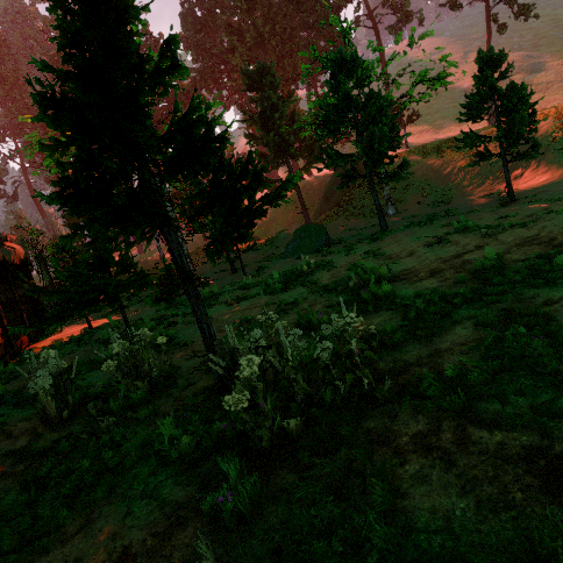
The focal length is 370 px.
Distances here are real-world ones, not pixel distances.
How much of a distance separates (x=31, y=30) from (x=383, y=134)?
81.3 metres

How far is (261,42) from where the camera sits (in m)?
44.3

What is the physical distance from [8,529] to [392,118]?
18.5 metres

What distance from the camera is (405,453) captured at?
330cm

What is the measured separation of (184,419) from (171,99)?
188ft

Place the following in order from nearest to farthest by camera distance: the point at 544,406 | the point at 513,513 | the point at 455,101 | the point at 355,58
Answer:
the point at 513,513, the point at 544,406, the point at 355,58, the point at 455,101

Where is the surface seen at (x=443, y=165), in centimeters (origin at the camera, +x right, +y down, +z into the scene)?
(1146, -823, 2607)

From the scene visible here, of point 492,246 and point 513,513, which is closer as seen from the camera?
point 513,513

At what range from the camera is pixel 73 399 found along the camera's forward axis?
6553mm

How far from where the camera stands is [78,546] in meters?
3.42

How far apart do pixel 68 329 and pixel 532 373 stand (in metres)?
17.3

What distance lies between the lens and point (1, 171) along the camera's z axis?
180 feet

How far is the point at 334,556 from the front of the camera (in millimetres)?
2523

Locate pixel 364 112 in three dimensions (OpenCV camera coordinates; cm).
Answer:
(402, -822, 1774)

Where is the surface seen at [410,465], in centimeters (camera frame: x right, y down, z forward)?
(106, 152, 314)

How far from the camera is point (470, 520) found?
253 cm

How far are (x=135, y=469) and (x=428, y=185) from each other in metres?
25.9

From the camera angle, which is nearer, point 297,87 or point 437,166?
point 437,166

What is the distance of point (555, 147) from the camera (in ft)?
66.9

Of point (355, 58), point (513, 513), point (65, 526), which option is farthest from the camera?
point (355, 58)

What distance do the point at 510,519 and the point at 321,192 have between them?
35.5 m

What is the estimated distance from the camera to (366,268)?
9.73 meters
